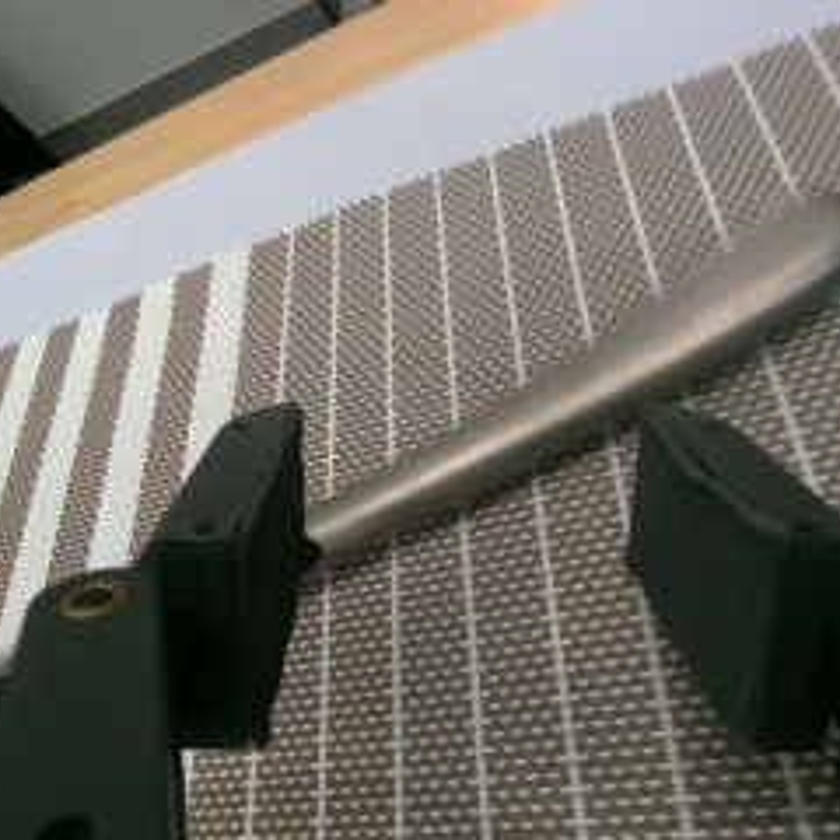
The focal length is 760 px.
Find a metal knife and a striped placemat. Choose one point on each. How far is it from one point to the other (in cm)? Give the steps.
Metal knife: pixel (645, 351), depth: about 12.0 cm
Striped placemat: pixel (502, 701), depth: about 11.0 cm
Offset in the image plane: about 5.7 cm
Depth offset = 12.0 - 11.0 = 1.0 cm
Total distance = sqrt(offset in the image plane^2 + depth offset^2) = sqrt(5.7^2 + 1.0^2) = 5.8 cm
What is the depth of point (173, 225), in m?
0.214
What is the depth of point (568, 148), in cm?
16.1
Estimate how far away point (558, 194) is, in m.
0.156
